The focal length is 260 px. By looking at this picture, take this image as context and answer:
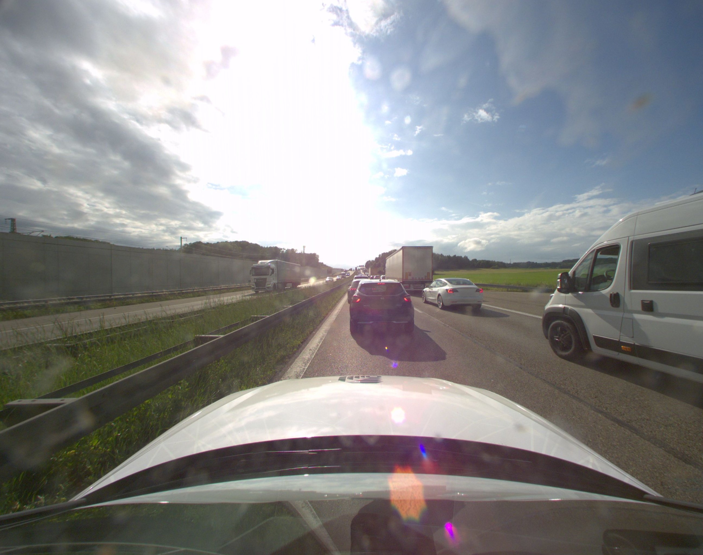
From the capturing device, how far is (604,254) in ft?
14.4

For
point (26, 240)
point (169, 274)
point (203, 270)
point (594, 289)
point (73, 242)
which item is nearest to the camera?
point (594, 289)

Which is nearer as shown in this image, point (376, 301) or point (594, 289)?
point (594, 289)

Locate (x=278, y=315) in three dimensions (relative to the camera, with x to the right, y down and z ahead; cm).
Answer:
(-184, 92, 624)

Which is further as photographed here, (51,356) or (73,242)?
(73,242)

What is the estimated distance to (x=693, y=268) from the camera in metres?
3.45

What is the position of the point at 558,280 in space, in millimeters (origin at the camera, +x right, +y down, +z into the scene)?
(3541, 85, 4621)

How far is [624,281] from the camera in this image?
12.0ft

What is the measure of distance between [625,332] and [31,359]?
25.2 ft

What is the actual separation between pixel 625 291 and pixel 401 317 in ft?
13.3

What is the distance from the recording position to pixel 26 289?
19.6 m

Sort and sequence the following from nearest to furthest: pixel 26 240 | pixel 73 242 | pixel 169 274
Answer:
pixel 26 240 < pixel 73 242 < pixel 169 274

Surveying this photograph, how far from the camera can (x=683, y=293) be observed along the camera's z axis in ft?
9.82

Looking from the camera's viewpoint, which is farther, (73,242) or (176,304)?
(73,242)

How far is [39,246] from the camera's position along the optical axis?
2045 cm

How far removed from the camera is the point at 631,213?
368 cm

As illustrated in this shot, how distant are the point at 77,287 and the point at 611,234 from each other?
112 ft

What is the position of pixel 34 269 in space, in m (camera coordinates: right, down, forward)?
(-24.60, -0.48, 20.08)

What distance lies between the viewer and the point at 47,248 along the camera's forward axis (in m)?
21.0

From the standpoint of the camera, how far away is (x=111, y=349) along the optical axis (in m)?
3.60

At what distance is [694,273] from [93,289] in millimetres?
35890

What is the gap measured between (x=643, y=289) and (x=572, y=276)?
1.11 m

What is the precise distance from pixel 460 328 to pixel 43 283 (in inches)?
1202
